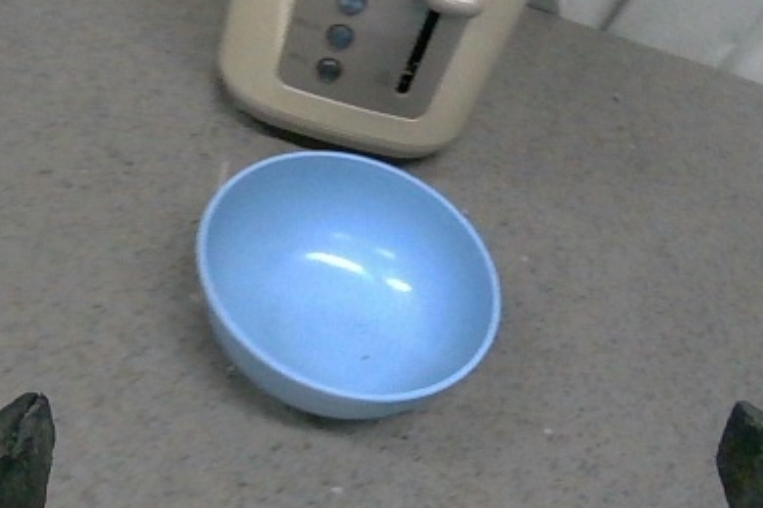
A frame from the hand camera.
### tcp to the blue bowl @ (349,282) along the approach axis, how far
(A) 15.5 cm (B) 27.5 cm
(B)

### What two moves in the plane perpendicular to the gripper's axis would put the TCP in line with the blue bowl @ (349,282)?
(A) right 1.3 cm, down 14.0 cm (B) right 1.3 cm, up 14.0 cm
(A)

